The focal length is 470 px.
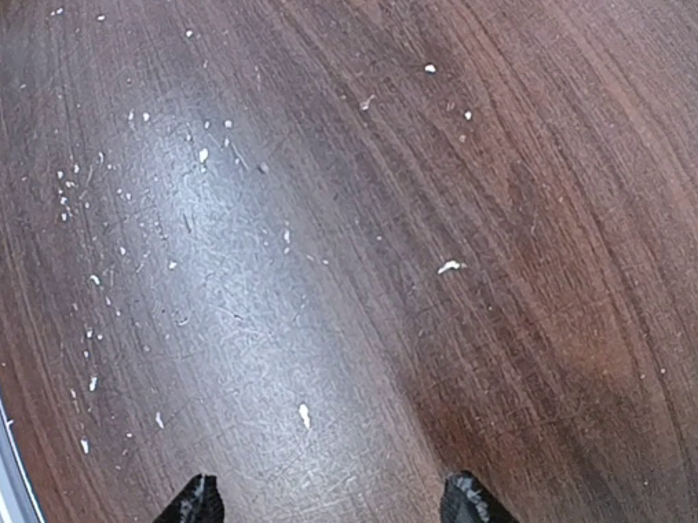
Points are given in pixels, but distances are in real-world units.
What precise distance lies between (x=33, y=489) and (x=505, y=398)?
244mm

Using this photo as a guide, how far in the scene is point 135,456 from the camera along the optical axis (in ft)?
0.568

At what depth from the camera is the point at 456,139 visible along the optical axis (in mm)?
143

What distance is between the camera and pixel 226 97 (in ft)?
0.561

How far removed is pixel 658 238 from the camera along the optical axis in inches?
4.81

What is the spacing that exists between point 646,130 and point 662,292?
0.051m

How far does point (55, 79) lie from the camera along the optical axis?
210 mm

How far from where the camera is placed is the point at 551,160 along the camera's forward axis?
5.27 inches

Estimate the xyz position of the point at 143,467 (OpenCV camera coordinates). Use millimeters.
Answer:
(-85, 88, 171)

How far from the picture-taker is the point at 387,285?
0.482ft

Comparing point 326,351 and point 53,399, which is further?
point 53,399

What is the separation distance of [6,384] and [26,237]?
3.34 inches

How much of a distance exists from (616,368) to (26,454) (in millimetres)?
276

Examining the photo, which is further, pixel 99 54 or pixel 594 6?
pixel 99 54

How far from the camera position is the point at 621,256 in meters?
0.125

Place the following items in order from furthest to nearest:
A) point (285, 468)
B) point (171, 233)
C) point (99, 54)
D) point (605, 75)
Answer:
point (99, 54), point (171, 233), point (285, 468), point (605, 75)

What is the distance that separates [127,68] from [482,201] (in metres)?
0.171

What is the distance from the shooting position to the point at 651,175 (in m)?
0.124

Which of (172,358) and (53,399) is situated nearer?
(172,358)

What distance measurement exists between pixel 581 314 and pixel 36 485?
270 mm

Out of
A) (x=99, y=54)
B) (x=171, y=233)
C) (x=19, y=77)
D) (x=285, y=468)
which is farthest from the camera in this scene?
(x=19, y=77)

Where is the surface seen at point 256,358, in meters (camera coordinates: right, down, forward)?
(-0.032, 0.034, 0.159)

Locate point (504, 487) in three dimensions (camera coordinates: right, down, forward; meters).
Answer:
(0.050, 0.071, 0.130)
